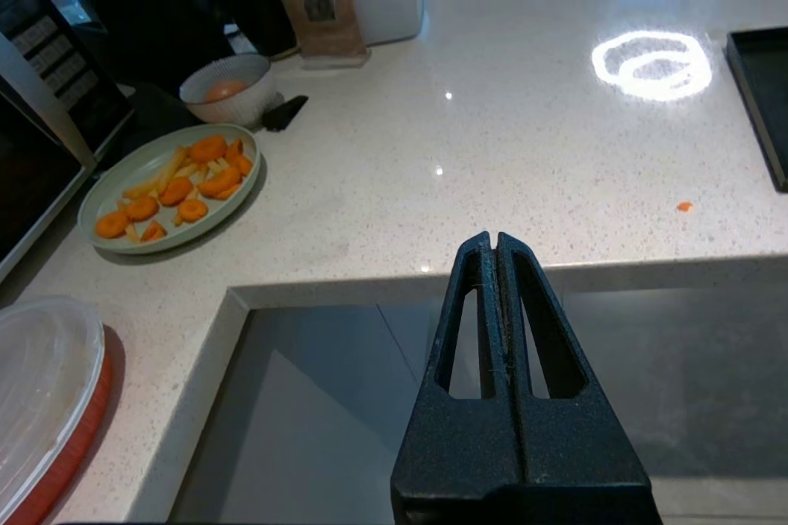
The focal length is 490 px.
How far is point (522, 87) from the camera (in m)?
0.565
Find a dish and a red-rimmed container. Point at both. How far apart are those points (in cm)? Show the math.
Dish: pixel (127, 183), depth: about 54.2 cm
Red-rimmed container: pixel (42, 362), depth: about 34.9 cm
Gap in the image plane: about 17.8 cm
Depth gap = 54.2 - 34.9 = 19.3 cm
Distance = sqrt(gap in the image plane^2 + depth gap^2) = sqrt(17.8^2 + 19.3^2) = 26.3 cm
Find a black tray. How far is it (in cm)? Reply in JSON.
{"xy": [777, 57], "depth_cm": 51.3}
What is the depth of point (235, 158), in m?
0.543
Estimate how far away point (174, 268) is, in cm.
46.1
